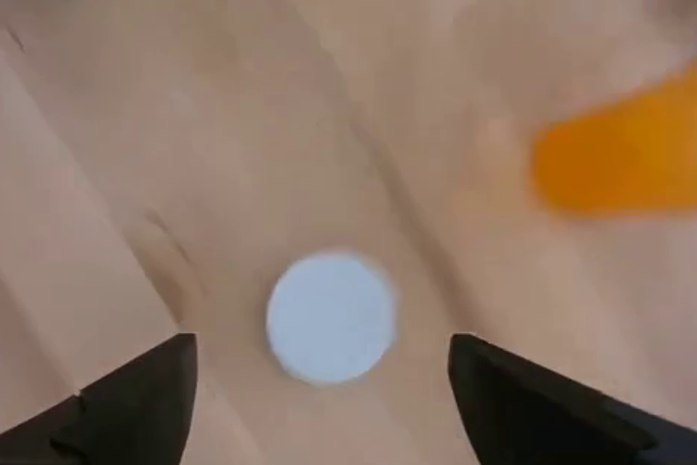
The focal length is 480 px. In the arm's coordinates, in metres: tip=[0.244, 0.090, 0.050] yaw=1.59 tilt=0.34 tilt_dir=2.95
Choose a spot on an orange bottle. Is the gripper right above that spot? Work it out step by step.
Orange bottle: at (660, 153)
Where the gripper would land: (301, 318)
Error right in the picture ≈ 0.085 m
Error up in the picture ≈ 0.048 m
Picture right, in the arm's axes = (cos(yaw), sin(yaw)) = (cos(1.59), sin(1.59)) = (-0.019, 1.000)
Picture up, in the arm's axes = (-sin(yaw), cos(yaw)) = (-1.000, -0.019)
Move = error right × picture right + error up × picture up = 0.085 × (-0.019, 1.000) + 0.048 × (-1.000, -0.019) = (-0.050, 0.084) m
Goal = tip + move = (0.244, 0.090) + (-0.050, 0.084) = (0.194, 0.174) m
Distance to move = √((-0.050)² + 0.084²) = 0.098 m
Lined up (within 0.02 m)? 0.098 ≥ 0.02, so no
